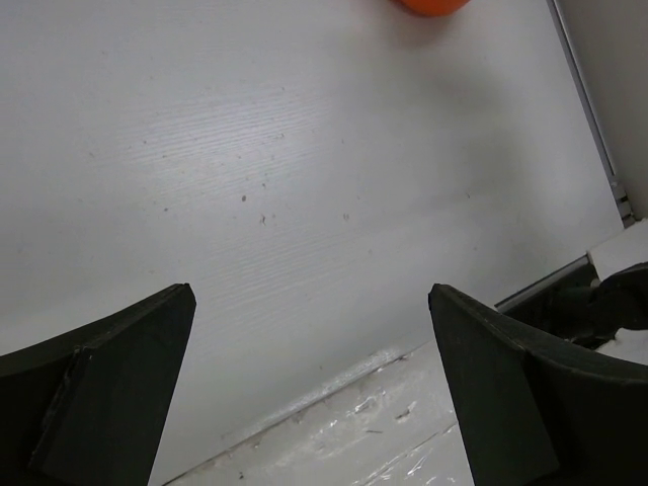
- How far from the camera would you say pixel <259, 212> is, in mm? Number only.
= 381
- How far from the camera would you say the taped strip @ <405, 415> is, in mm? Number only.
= 411
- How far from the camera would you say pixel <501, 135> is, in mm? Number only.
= 531
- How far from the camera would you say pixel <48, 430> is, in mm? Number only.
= 72
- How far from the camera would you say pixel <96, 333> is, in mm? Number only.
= 95
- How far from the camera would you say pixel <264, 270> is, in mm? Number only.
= 375
